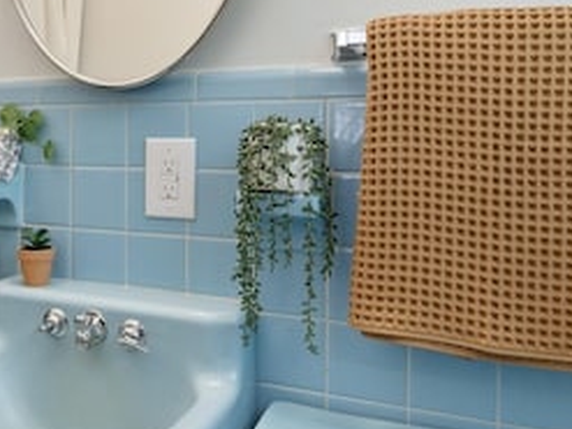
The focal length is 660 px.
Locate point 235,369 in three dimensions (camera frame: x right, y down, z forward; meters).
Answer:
(-0.08, 0.22, 0.98)

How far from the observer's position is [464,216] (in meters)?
0.91

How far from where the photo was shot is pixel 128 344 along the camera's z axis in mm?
974

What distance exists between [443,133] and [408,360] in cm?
32

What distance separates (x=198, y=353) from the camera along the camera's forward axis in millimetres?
981

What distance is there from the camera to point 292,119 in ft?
3.31

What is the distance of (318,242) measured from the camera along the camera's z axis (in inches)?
40.2

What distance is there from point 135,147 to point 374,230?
406 millimetres

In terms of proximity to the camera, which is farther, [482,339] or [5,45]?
[5,45]

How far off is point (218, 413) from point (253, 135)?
14.8 inches

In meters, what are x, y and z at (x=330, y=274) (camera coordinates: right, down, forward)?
(0.05, 0.09, 1.03)

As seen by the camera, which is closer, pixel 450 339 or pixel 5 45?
pixel 450 339

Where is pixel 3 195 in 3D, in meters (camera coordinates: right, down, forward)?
(-0.47, -0.03, 1.04)

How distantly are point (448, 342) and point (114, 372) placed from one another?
478 millimetres

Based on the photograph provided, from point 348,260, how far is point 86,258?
43 centimetres

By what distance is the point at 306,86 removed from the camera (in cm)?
101

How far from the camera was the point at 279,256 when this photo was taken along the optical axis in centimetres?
103

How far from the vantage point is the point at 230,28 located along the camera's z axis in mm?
1037

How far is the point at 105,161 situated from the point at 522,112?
2.00 feet

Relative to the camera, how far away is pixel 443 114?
2.97 feet

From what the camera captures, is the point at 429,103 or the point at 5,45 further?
the point at 5,45
